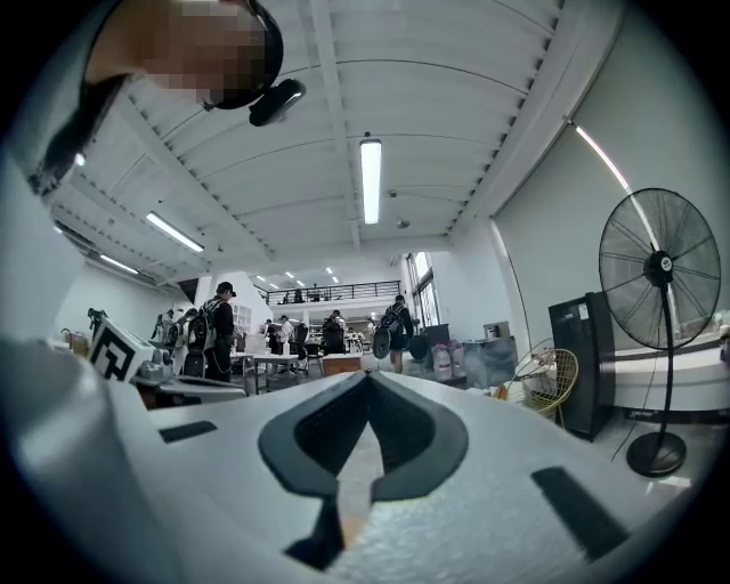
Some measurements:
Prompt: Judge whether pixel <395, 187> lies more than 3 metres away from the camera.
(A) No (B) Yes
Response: A

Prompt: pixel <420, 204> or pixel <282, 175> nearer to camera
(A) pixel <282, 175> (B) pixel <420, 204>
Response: A

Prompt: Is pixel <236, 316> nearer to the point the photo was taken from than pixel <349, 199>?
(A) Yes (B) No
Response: B

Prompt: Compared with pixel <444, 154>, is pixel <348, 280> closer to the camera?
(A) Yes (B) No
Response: B

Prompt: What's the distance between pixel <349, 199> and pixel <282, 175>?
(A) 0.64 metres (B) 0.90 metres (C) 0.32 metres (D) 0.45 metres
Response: B

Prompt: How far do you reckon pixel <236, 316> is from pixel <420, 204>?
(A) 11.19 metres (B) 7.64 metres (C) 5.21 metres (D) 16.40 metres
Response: C

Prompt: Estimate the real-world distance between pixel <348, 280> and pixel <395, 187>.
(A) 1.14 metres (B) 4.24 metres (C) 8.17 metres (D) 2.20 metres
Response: B

